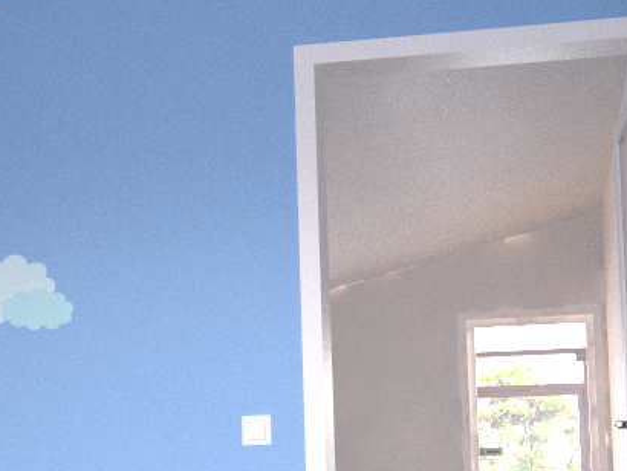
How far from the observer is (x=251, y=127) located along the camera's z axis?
12.3ft

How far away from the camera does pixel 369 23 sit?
374 centimetres

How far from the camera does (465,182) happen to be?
7.95 metres

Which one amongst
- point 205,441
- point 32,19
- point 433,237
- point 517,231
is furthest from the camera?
point 517,231

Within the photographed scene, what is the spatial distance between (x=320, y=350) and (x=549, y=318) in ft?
21.8

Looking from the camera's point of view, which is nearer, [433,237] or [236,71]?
[236,71]

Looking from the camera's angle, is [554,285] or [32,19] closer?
[32,19]

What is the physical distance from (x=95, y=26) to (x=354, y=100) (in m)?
2.13

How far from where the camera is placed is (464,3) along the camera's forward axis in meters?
3.70

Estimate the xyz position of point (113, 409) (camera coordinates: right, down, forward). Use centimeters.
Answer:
(-55, 48, 369)

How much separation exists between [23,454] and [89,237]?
63 cm

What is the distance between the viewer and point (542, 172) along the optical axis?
821 centimetres

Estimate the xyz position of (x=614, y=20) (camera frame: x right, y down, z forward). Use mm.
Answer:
(783, -555, 3613)

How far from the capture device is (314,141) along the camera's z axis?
3701 millimetres

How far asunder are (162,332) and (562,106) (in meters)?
3.68

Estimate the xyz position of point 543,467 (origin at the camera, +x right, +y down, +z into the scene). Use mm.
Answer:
(1692, 1698, 9837)

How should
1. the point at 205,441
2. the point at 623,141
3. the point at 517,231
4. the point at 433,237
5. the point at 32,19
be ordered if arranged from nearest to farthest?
the point at 205,441 → the point at 32,19 → the point at 623,141 → the point at 433,237 → the point at 517,231

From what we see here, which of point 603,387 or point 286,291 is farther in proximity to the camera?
point 603,387

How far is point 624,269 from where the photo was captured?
4423mm

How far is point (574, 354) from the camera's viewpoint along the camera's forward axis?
994 centimetres

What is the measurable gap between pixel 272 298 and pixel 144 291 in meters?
0.36

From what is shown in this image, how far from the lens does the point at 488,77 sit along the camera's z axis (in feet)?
19.9

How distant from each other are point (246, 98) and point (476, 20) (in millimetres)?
651
